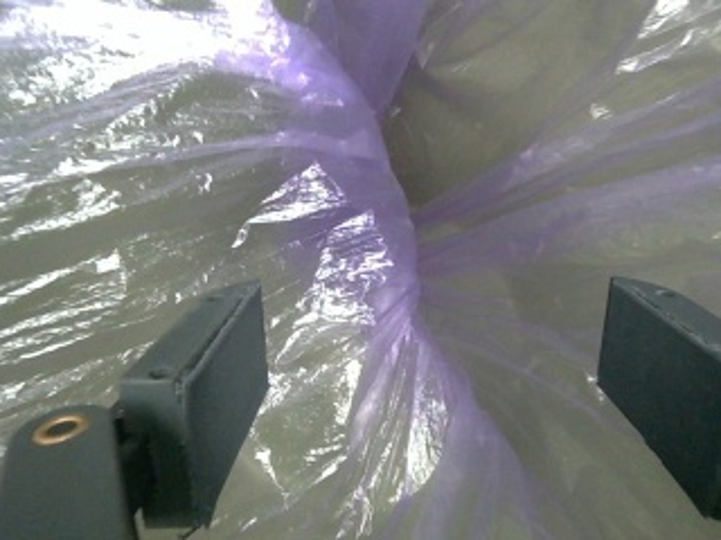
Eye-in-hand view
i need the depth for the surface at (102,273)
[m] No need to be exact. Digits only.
0.09

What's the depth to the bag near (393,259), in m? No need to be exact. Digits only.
0.12

